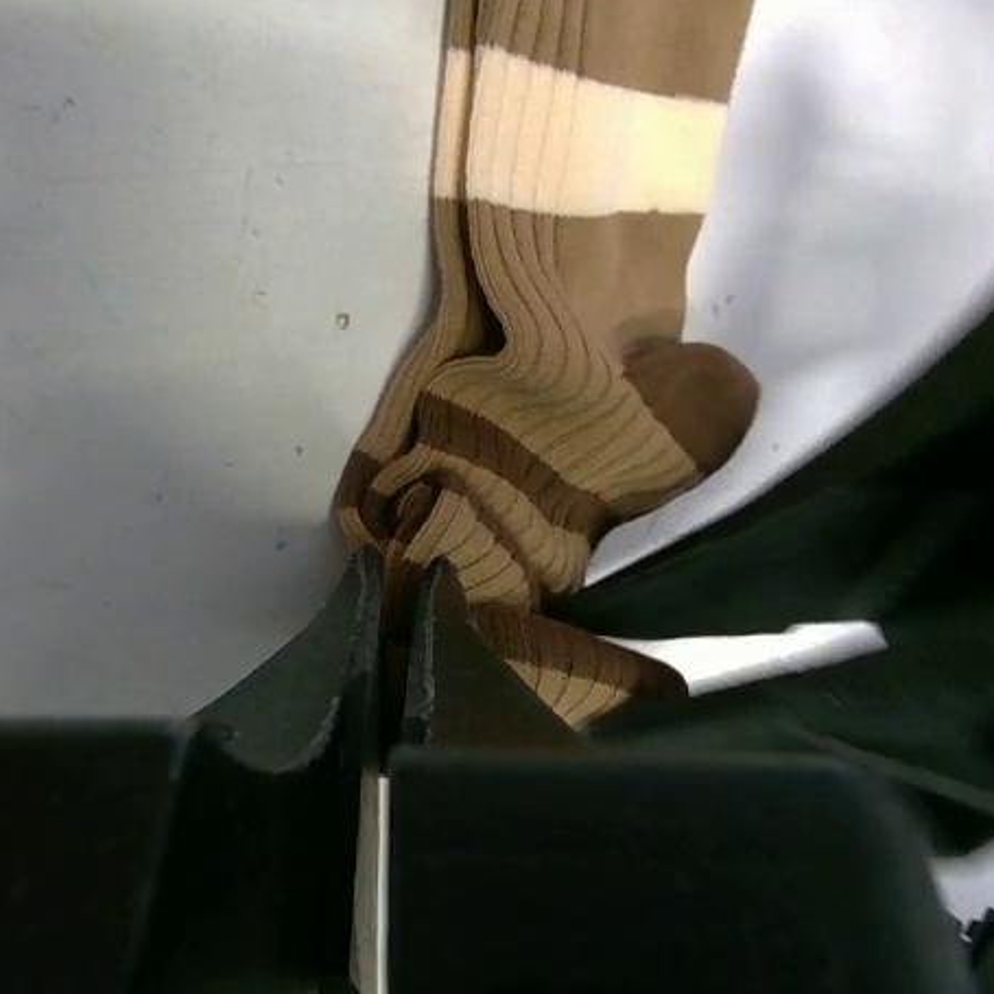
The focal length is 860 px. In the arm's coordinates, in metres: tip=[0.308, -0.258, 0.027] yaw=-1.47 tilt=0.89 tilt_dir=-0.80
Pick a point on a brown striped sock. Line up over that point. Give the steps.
Brown striped sock: at (547, 413)
Going straight down, the gripper lands at: (373, 556)
Offset right in the image ≈ 0.034 m
Offset up in the image ≈ 0.023 m
Image right, in the arm's axes = (cos(yaw), sin(yaw)) = (cos(-1.47), sin(-1.47)) = (0.101, -0.995)
Image up, in the arm's axes = (-sin(yaw), cos(yaw)) = (0.995, 0.101)
Move = offset right · image right + offset up · image up = 0.034 · (0.101, -0.995) + 0.023 · (0.995, 0.101) = (0.026, -0.032) m
Target = tip + move = (0.308, -0.258) + (0.026, -0.032) = (0.334, -0.290) m
Distance to move = √(0.026² + (-0.032)²) = 0.041 m
Lined up already (within 0.02 m)? 0.041 ≥ 0.02, so no
